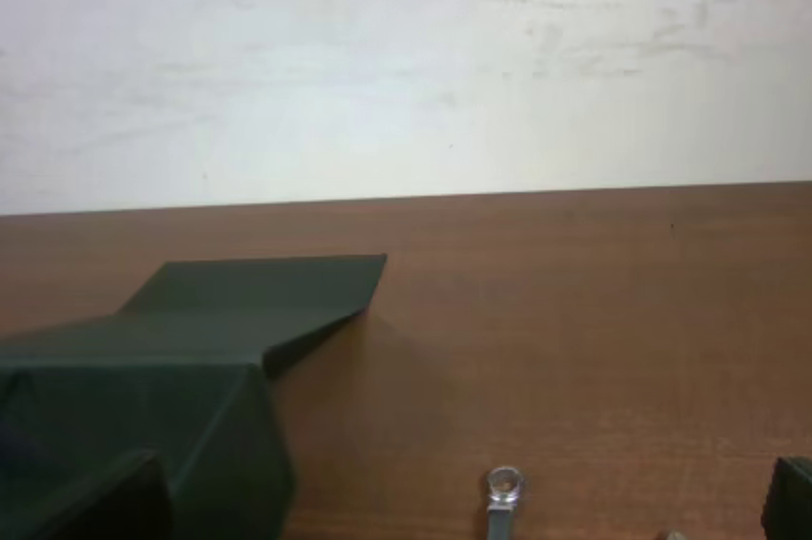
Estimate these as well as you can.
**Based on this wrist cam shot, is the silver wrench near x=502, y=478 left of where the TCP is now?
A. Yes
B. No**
B.

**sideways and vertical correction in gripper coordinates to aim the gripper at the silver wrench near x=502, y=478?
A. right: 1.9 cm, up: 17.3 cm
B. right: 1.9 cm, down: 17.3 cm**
B.

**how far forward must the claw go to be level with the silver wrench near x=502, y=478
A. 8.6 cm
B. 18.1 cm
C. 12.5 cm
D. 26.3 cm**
B.

